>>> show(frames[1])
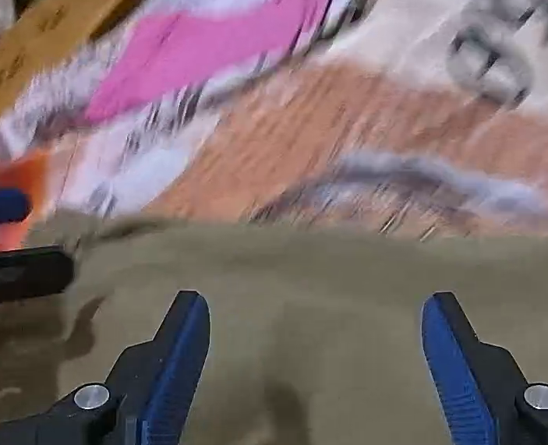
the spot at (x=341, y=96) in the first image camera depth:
12 inches
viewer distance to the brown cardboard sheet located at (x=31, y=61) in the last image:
27 inches
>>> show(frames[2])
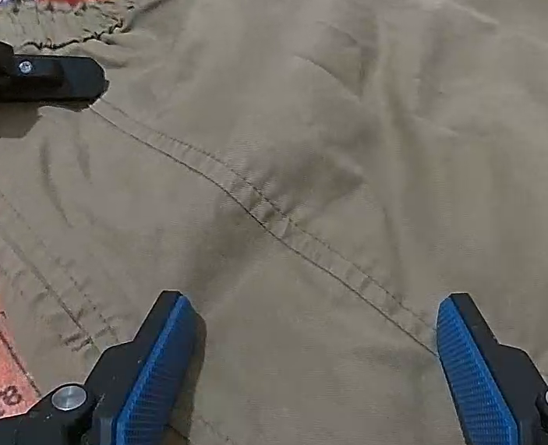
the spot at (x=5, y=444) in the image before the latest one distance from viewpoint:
3 inches
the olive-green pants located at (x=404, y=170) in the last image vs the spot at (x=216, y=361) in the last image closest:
the spot at (x=216, y=361) in the last image
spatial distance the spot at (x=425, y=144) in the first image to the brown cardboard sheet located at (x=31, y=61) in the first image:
27 inches
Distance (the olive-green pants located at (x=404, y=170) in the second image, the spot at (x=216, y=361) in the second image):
3 inches
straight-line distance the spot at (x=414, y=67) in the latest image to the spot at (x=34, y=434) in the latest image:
6 inches
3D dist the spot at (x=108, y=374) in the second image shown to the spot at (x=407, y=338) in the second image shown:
3 inches
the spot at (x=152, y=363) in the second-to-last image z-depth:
4 inches
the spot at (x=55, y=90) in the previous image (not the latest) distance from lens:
18 inches
